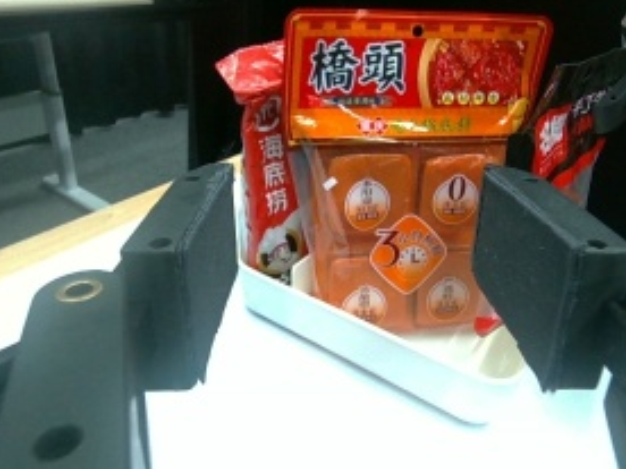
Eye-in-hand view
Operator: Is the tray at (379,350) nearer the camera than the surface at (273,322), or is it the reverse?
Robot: the tray at (379,350)
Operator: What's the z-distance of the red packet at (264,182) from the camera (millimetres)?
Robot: 347 millimetres from the camera.
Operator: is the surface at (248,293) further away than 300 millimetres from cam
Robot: Yes
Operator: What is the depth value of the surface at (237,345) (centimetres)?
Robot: Somewhere near 37.3 centimetres.
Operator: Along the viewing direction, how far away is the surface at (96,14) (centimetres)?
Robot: Estimated at 113.2 centimetres.
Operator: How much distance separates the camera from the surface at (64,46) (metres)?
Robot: About 2.092 metres from the camera.
